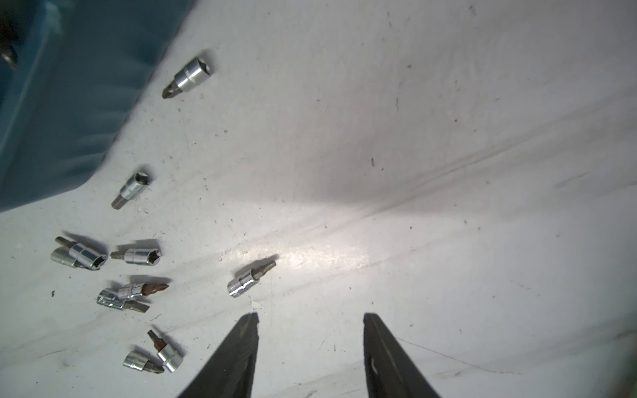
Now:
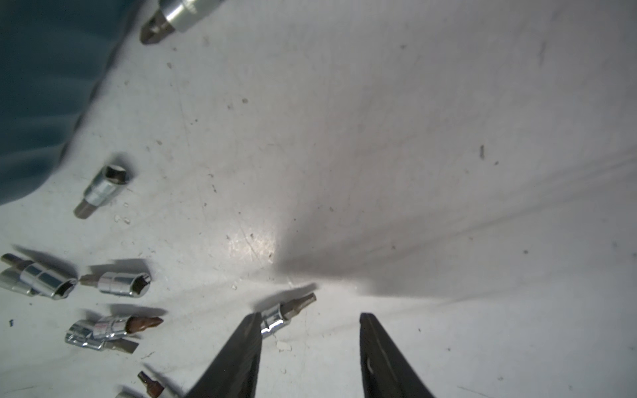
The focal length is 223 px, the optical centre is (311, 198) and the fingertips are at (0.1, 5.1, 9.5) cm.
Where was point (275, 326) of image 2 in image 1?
[248, 284]
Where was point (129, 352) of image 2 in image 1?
[143, 312]
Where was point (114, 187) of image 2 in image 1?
[140, 186]
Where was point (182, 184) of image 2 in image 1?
[185, 185]
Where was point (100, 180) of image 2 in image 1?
[131, 182]
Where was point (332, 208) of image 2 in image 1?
[283, 200]
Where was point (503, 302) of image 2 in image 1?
[403, 265]
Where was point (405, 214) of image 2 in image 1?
[331, 203]
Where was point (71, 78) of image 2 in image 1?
[112, 112]
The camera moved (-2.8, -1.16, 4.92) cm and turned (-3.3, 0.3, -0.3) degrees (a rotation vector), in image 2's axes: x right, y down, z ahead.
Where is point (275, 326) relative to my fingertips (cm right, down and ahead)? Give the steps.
Match in image 1: (248, 284)
Lens distortion: small
With the camera's turn undone = (248, 284) rotated by (3.3, -0.3, 0.3) degrees = (248, 269)
Disparity in y = 269 - 326 = -57 px
Pixels from centre = 269 - 198 = 71 px
Depth = (focal length * move down - pixels from centre * move ahead) / disparity = (223 * (-1.16) - 71 * 4.92) / (-57) = (-258.68 - 349.32) / (-57) = -608 / (-57) = 10.7 cm
Right of the camera ~ -1.7 cm
Down from the camera ~ 5.7 cm
Offset = (right, down, depth) - fingertips = (-1.7, 5.7, 10.7) - (0.1, 5.1, 9.5) = (-1.8, 0.6, 1.2) cm
Between the fingers? maybe
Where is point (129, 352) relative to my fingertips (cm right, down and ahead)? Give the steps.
Match in image 1: (143, 312)
Lens distortion: small
With the camera's turn undone = (143, 312) rotated by (3.3, -0.3, 0.3) degrees = (145, 296)
Disparity in y = 296 - 352 = -56 px
Pixels from centre = 296 - 198 = 98 px
Depth = (focal length * move down - pixels from centre * move ahead) / disparity = (223 * (-1.16) - 98 * 4.92) / (-56) = (-258.68 - 482.16) / (-56) = -740.84 / (-56) = 13.2 cm
Right of the camera ~ -10.8 cm
Down from the camera ~ 8.5 cm
Offset = (right, down, depth) - fingertips = (-10.8, 8.5, 13.2) - (0.1, 5.1, 9.5) = (-10.9, 3.4, 3.7) cm
Between the fingers? no
